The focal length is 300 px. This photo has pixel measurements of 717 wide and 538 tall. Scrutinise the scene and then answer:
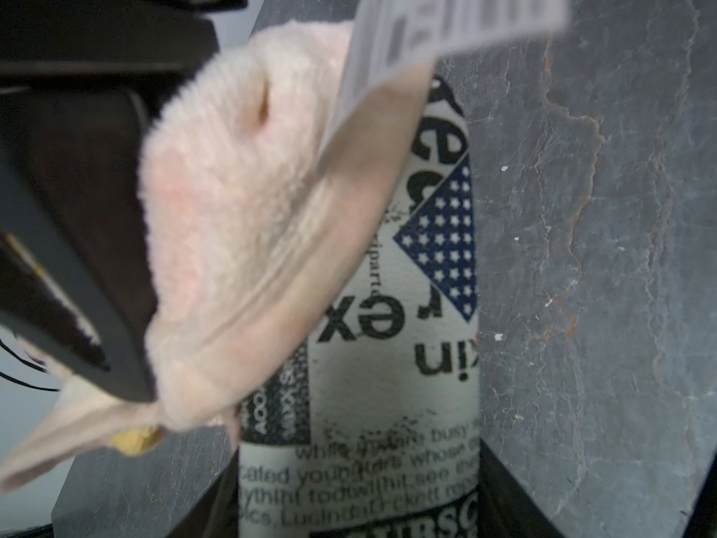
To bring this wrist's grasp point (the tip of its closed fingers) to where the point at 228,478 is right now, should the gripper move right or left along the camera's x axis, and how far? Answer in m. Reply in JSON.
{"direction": "left", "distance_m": 0.031}

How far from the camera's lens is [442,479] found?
64mm

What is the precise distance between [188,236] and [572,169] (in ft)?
0.832

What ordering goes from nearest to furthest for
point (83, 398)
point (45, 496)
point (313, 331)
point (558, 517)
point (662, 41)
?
1. point (313, 331)
2. point (83, 398)
3. point (558, 517)
4. point (662, 41)
5. point (45, 496)

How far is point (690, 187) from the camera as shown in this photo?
0.176m

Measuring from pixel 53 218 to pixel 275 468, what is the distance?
0.178ft

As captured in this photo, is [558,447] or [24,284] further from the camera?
[558,447]

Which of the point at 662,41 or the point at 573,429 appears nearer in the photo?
the point at 573,429

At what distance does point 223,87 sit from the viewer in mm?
52

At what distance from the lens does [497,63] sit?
0.269 metres

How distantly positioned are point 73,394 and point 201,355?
65 mm

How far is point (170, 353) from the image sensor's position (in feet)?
0.212

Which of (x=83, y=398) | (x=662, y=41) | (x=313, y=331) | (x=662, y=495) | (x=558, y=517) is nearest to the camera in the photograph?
(x=313, y=331)

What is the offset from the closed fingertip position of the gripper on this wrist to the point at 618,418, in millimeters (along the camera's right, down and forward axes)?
(150, 31, 76)

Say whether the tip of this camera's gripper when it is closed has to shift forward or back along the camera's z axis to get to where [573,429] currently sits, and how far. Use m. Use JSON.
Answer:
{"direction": "forward", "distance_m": 0.086}

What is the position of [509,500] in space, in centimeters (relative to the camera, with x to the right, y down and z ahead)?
(3.1, 4.4, 5.9)

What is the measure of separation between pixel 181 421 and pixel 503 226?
234mm

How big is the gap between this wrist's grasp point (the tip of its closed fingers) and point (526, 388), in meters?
0.155

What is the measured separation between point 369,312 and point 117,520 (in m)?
0.618

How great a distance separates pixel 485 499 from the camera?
6.5 cm

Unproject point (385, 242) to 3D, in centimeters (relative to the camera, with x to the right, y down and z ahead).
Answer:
(0.6, -0.5, 6.4)

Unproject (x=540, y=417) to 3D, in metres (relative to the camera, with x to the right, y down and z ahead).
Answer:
(0.119, 0.090, 0.191)

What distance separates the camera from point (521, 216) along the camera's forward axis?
227mm

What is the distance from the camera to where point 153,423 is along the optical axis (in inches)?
3.50

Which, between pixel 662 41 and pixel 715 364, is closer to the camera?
pixel 715 364

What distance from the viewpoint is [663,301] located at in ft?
0.562

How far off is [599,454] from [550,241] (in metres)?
0.127
